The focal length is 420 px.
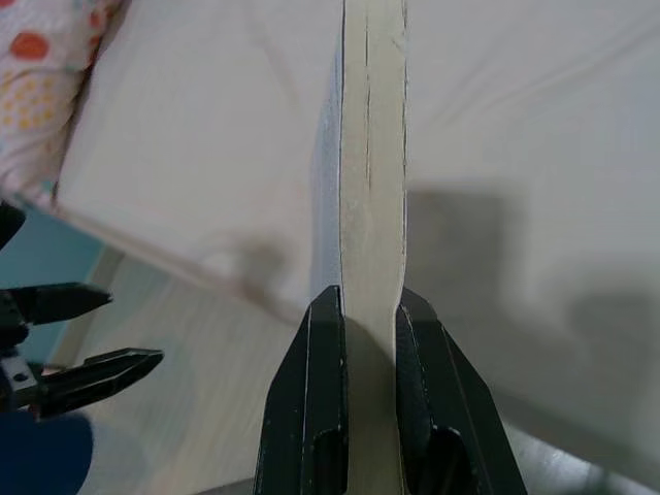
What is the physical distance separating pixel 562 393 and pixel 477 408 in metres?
0.203

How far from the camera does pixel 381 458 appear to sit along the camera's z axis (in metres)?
0.080

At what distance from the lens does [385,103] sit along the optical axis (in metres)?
0.098

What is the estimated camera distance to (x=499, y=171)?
11.69 inches

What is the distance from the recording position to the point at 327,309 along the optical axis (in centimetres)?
9.0

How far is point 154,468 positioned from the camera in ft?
3.278

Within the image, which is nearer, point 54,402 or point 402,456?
point 402,456

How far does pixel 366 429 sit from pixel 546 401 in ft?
0.655

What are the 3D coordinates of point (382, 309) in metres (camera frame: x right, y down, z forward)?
(0.011, 0.014, 0.085)

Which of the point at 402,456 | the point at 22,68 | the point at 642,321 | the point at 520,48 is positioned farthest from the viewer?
the point at 22,68

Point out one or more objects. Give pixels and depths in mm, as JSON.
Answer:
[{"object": "book", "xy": [371, 155], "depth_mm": 95}]

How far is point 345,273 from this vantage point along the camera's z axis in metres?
0.088

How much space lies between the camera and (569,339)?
23.7 centimetres

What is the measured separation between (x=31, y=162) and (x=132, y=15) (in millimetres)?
349

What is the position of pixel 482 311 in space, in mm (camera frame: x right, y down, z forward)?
(98, 44, 267)

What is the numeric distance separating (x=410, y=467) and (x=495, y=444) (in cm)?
1.6

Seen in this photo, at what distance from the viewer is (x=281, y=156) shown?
0.439 meters

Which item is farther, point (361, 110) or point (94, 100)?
point (94, 100)
